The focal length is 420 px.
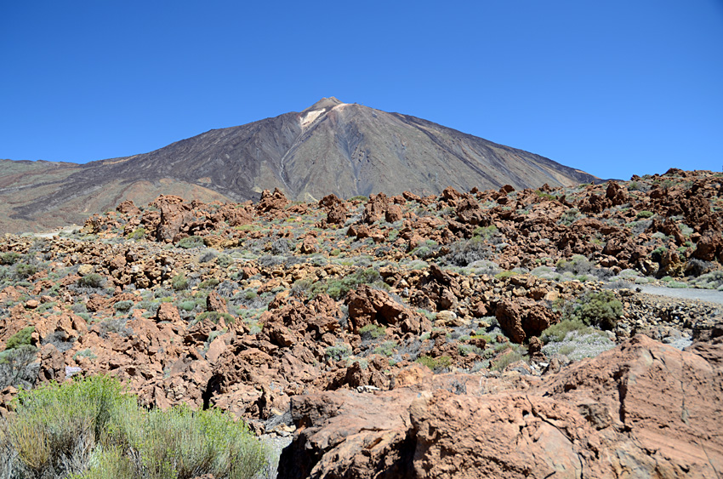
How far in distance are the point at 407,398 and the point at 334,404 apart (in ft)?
2.06

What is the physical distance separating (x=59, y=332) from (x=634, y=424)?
384 inches

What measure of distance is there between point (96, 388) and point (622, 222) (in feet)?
58.9

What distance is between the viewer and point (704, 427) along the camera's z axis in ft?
6.93

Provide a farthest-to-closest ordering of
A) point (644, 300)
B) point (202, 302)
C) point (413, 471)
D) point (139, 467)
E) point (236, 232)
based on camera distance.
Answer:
point (236, 232)
point (202, 302)
point (644, 300)
point (139, 467)
point (413, 471)

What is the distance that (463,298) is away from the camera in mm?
10352

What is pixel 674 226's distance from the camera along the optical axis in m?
13.7

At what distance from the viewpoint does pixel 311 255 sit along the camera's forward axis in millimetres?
16312

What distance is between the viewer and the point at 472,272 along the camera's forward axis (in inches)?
478

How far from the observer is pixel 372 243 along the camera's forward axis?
17250 mm

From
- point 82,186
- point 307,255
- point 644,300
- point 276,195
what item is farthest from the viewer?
point 82,186

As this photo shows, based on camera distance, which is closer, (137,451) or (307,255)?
(137,451)

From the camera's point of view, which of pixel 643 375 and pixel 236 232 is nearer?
pixel 643 375

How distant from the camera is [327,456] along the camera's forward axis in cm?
273

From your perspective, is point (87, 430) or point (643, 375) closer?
point (643, 375)

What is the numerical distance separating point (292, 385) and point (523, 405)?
4437 millimetres

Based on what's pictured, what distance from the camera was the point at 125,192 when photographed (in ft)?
202

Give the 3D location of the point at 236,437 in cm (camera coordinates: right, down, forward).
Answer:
(-112, 179, 383)

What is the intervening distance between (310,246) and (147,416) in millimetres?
12873

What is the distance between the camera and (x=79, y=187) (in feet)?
212

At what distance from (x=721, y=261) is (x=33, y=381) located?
15.6 meters

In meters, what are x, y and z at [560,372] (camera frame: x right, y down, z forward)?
(1.47, 0.98, 3.14)

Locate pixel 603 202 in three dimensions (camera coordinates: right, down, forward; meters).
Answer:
(10.52, -1.59, 18.47)
